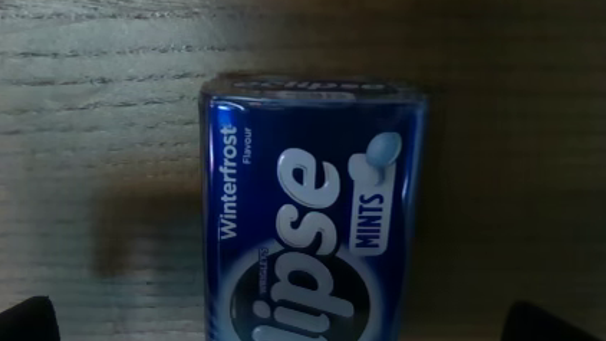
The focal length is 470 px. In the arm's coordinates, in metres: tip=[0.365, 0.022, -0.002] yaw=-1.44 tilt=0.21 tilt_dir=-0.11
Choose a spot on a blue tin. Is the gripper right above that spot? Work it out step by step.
Blue tin: at (315, 251)
Spot straight below the gripper: (284, 300)
Error right in the picture: about 0.005 m
Error up in the picture: about 0.016 m
Picture right, in the arm's axes = (cos(yaw), sin(yaw)) = (cos(-1.44), sin(-1.44)) = (0.130, -0.991)
Picture up, in the arm's axes = (-sin(yaw), cos(yaw)) = (0.991, 0.130)
Move = error right * picture right + error up * picture up = 0.005 * (0.130, -0.991) + 0.016 * (0.991, 0.130) = (0.017, -0.003) m
Target = tip + move = (0.365, 0.022) + (0.017, -0.003) = (0.382, 0.019) m
Length of the move = sqrt(0.017^2 + (-0.003)^2) = 0.017 m
Lined up (within 0.02 m)? 0.017 < 0.02, so yes
